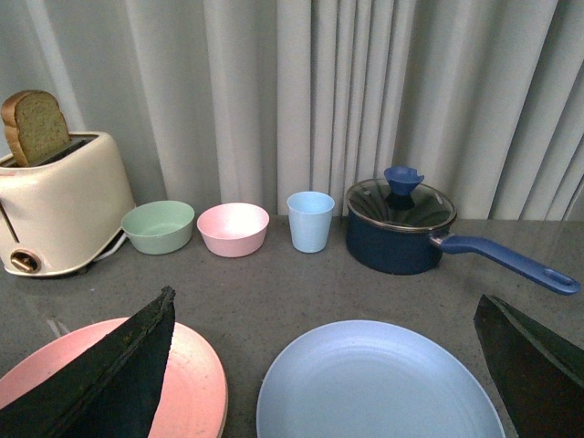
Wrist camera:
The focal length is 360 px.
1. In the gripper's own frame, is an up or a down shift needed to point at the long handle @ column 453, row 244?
down
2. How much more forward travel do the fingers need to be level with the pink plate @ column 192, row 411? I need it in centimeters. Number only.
13.6
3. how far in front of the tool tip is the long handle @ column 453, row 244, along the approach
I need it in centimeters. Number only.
34.0
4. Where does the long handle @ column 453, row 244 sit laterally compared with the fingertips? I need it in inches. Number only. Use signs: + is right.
+8.3
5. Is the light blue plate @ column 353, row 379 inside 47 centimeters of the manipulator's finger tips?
Yes
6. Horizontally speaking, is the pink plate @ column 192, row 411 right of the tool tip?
No
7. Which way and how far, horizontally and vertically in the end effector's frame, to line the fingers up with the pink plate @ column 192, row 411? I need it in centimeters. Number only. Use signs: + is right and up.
[-10.6, -26.4]
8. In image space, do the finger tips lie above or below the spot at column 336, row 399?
Above
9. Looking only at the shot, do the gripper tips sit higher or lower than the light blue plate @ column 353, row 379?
Higher
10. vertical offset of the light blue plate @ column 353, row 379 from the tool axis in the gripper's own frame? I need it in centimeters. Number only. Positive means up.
-27.2
